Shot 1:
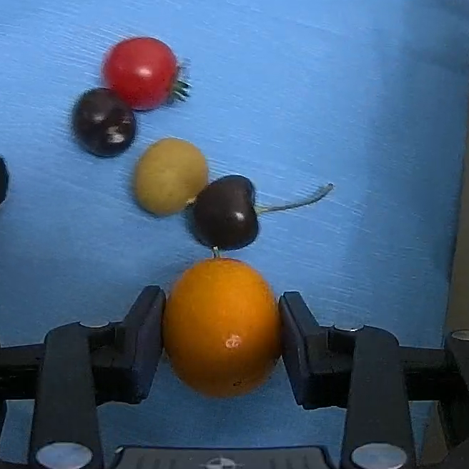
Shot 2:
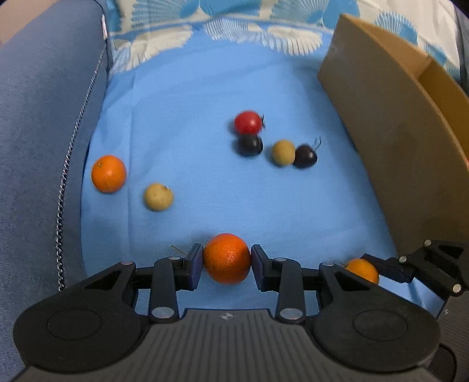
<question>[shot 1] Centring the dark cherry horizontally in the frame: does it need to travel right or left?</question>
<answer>Right.</answer>
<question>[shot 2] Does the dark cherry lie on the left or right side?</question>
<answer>Right.</answer>
